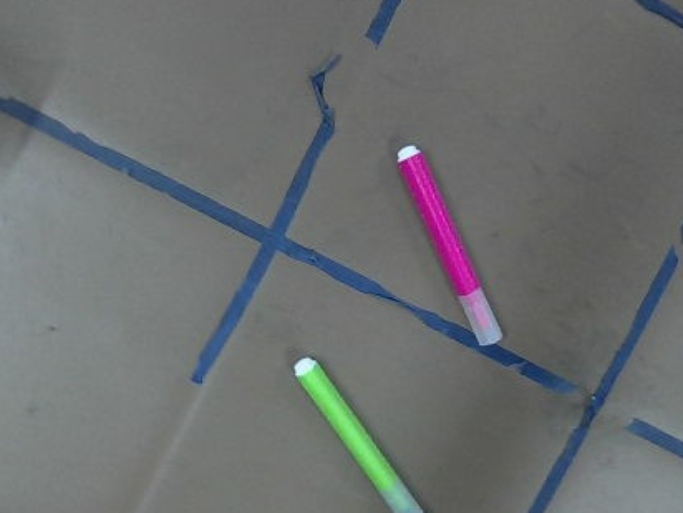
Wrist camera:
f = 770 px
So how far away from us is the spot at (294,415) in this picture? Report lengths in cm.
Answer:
48cm, roughly.
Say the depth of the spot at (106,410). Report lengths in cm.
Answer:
I'd say 47cm.
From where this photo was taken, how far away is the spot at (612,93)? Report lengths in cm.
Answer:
Estimated at 49cm.
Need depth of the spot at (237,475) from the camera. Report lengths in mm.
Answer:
Close to 480mm.
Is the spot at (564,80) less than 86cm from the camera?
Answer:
yes
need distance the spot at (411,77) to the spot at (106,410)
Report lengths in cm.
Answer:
About 28cm, straight-line.
